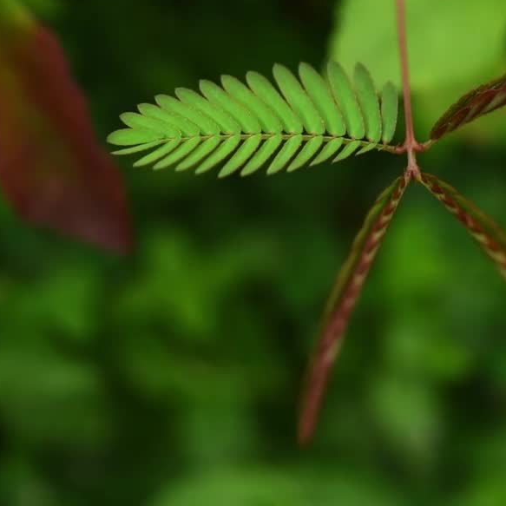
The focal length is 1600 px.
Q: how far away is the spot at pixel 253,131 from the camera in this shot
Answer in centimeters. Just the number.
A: 25.3
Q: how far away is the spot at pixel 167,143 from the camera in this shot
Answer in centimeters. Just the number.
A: 24.9
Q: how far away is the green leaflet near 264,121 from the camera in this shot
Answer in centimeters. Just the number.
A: 25.3
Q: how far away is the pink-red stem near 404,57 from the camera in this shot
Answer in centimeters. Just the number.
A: 27.5
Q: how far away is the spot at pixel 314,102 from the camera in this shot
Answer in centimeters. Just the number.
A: 25.7
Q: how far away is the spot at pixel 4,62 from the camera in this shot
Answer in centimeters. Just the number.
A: 32.3
